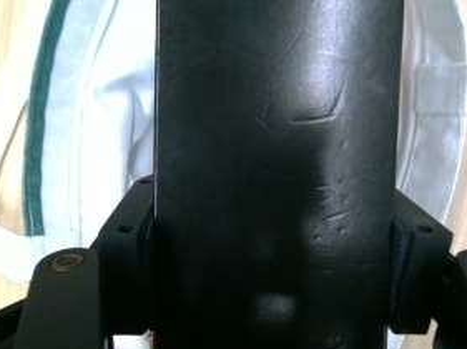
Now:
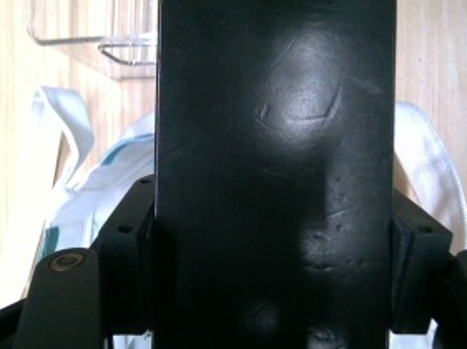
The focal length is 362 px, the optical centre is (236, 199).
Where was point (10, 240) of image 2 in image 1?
[21, 45]
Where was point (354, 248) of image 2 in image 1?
moved
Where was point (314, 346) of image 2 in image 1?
moved
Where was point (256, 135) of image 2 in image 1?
moved
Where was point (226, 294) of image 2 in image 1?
moved
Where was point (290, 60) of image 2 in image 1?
moved
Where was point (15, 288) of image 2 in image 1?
[19, 96]
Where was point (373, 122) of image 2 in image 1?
moved
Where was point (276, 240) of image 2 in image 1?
moved
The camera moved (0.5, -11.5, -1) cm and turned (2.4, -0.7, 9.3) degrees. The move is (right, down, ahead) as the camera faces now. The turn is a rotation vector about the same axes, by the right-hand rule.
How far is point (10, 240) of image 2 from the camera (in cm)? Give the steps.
In image 1: (21, 45)
Lens distortion: small
Corrected for the turn = (21, 45) rotated by (-2.4, 0.7, -9.3) degrees = (10, 99)
Disparity in y = 99 - 240 = -141 px
Pixels from centre = 99 - 199 = -100 px
Depth = (focal length × move down - pixels from centre × move ahead) / disparity = (362 × (-11.5) - (-100) × (-1)) / (-141) = (-4163 - 100) / (-141) = -4263 / (-141) = 30.2 cm
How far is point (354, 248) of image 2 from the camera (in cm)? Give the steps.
In image 1: it moved, so can't triangulate
Depth by eye ≈ 8.1 cm
